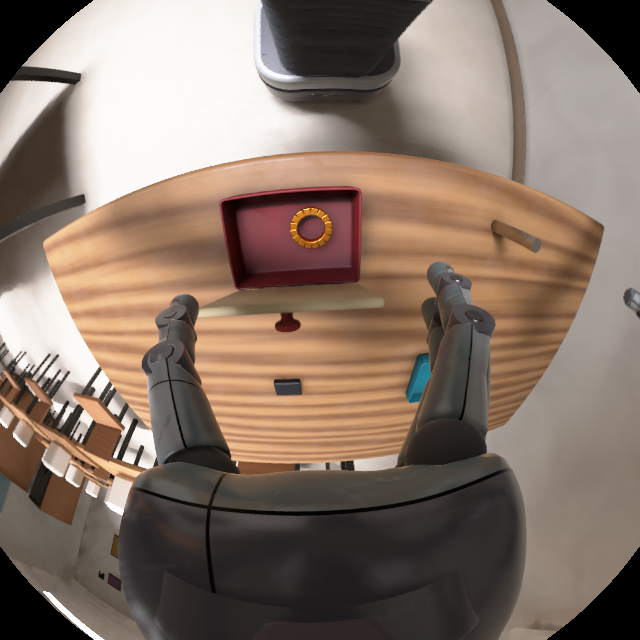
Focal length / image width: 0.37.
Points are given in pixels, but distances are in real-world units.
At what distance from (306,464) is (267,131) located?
293.5 centimetres

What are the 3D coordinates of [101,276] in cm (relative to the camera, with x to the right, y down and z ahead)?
(-38.6, -7.7, 28.5)

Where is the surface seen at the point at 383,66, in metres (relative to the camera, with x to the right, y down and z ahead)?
(0.199, -0.796, 0.411)

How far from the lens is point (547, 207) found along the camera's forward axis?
0.788ft

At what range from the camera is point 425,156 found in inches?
30.99

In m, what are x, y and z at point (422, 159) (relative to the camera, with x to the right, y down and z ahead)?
(0.128, -0.201, 0.229)

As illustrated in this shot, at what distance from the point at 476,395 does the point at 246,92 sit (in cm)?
114.9

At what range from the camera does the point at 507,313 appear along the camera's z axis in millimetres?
364

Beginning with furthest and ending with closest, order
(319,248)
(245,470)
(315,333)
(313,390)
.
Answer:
1. (245,470)
2. (313,390)
3. (315,333)
4. (319,248)

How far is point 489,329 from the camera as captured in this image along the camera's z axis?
64mm

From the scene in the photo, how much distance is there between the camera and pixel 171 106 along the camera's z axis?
582mm

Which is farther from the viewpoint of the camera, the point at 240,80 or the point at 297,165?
the point at 240,80

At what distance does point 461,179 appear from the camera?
23.7cm

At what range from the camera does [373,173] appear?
0.786 feet

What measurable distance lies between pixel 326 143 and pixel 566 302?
3.214 feet

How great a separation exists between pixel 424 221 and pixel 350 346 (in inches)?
8.90

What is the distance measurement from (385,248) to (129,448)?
172.89 inches

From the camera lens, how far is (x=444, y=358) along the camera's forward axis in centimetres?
6.0

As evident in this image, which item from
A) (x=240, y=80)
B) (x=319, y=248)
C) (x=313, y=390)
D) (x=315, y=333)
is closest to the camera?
(x=319, y=248)

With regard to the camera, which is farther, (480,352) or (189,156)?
(189,156)

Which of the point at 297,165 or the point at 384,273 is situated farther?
the point at 384,273

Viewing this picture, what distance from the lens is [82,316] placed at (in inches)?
12.84

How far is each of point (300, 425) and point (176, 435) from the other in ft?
1.721
